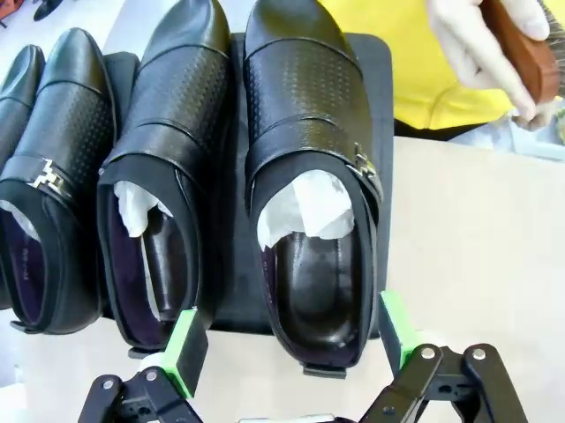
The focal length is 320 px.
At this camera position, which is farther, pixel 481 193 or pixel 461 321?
pixel 481 193

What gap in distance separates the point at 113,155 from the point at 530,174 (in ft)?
1.437

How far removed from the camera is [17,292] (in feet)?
0.637

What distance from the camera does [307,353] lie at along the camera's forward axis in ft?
0.567

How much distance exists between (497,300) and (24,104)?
1.760ft

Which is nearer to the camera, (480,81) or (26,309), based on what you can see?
(480,81)

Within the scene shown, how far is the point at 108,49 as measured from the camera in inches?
58.71

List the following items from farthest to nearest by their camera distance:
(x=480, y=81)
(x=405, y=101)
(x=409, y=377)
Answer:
(x=405, y=101) → (x=480, y=81) → (x=409, y=377)

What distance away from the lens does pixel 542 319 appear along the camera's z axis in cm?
28.8

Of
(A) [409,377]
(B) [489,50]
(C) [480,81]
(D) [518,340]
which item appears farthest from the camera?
(D) [518,340]

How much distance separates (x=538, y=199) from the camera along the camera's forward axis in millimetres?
314

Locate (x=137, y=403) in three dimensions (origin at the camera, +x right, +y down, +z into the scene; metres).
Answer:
(-0.047, 0.060, 0.083)

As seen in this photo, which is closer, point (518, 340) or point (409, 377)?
point (409, 377)

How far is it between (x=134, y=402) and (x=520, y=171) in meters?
0.434

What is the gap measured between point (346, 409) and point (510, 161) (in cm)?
35.0

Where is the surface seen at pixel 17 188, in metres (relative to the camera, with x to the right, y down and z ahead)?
(-0.184, -0.019, 0.166)

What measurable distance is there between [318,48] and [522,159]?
0.319m

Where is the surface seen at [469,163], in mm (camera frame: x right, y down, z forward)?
(216, -62, 329)

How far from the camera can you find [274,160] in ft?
0.486

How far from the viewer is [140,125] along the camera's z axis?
0.169 m

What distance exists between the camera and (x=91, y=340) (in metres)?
0.326

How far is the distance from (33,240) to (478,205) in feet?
1.480

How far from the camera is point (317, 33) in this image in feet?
0.602
